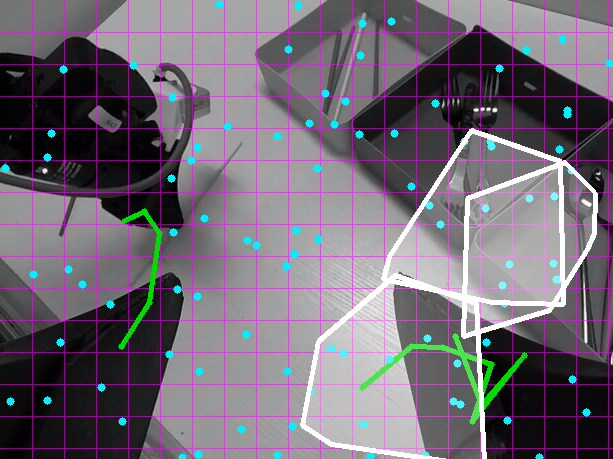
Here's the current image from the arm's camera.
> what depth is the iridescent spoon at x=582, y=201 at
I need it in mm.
About 398 millimeters from the camera.
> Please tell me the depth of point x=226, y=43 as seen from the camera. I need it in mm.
The depth is 632 millimeters.
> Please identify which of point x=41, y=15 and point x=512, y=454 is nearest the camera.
Point x=512, y=454 is closer.
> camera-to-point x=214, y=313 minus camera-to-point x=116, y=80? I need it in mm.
The gap is 150 millimeters.
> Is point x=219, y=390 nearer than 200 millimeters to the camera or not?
Nope.
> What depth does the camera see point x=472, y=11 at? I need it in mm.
Looks like 563 millimeters.
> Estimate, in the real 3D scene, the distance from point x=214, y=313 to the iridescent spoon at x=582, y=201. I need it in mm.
Just about 402 millimeters.
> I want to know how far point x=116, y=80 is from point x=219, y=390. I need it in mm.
My estimate is 300 millimeters.
